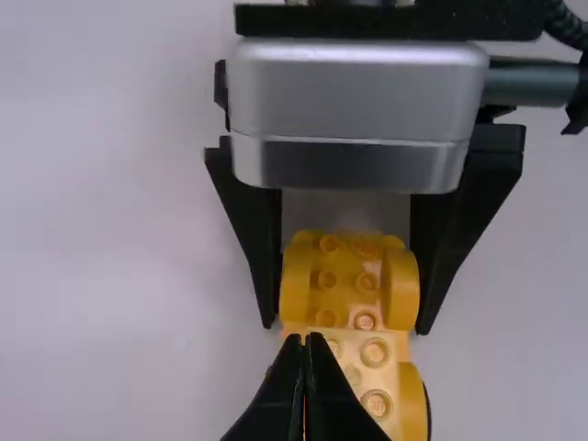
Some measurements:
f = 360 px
1. Which object, the spot at pixel (18, 170) or the spot at pixel (282, 39), has more distance to the camera?
spot at pixel (18, 170)
2. Identify the one closer to the camera: the spot at pixel (138, 88) or the spot at pixel (390, 42).
spot at pixel (390, 42)
3. Is the spot at pixel (209, 331) farther from the camera than the spot at pixel (8, 137), or is it the other way around?
spot at pixel (8, 137)
4. Is the spot at pixel (162, 39) less than 10 centimetres out from the lens? Yes or no?
No
